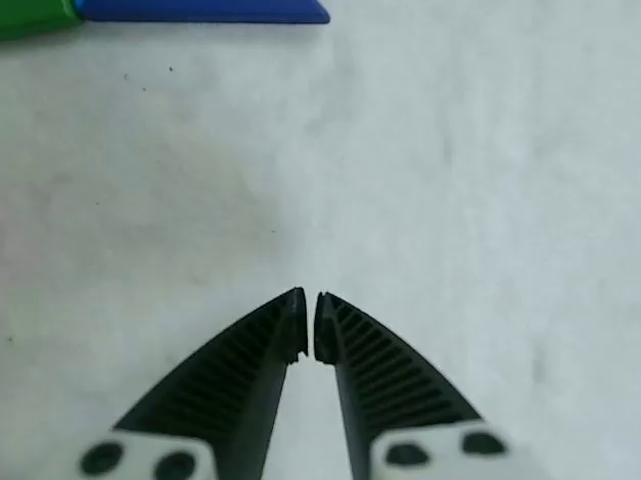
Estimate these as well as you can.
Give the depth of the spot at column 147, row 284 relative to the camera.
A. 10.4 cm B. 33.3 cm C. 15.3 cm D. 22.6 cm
C
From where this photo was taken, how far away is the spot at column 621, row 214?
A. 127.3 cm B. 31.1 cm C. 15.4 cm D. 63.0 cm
C
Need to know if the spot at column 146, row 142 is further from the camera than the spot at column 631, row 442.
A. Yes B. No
B
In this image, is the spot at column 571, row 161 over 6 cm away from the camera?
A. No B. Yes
B
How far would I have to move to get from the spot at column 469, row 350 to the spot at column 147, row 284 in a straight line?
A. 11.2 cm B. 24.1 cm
A
